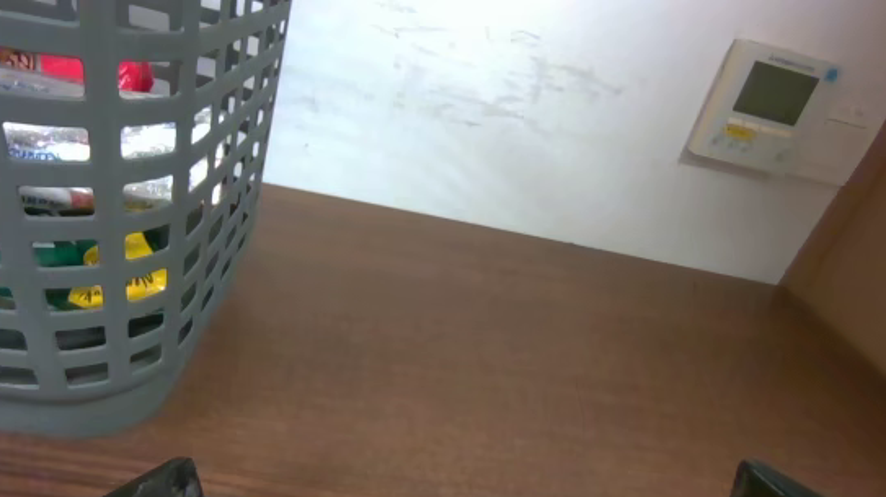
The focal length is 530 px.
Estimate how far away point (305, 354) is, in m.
0.37
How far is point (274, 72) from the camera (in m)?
0.33
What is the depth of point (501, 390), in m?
0.39
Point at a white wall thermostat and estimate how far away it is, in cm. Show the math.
Location: (766, 106)
Endpoints: (771, 174), (802, 56)
Size in the image = √((802 - 771)² + (174 - 56)²) = 122 px
True size ≈ 12.9 cm
Distance = focal length × true size / size in the image = 530 × 12.9 / 122 = 56.0 cm
